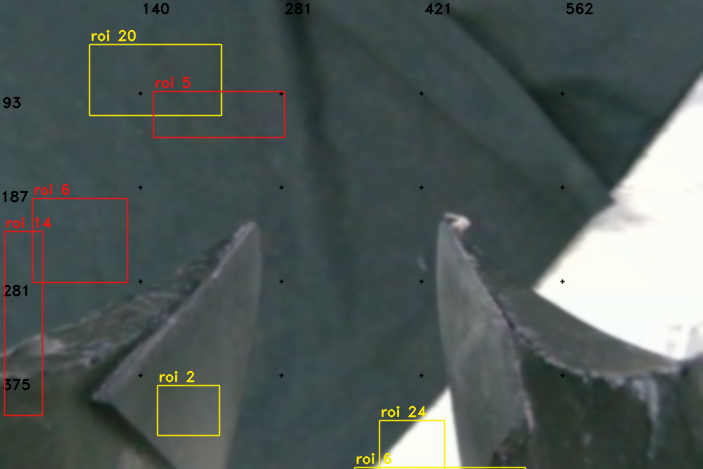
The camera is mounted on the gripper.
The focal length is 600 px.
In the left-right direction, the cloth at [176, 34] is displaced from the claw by 8.4 cm to the left.
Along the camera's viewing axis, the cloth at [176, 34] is 27.3 cm out.
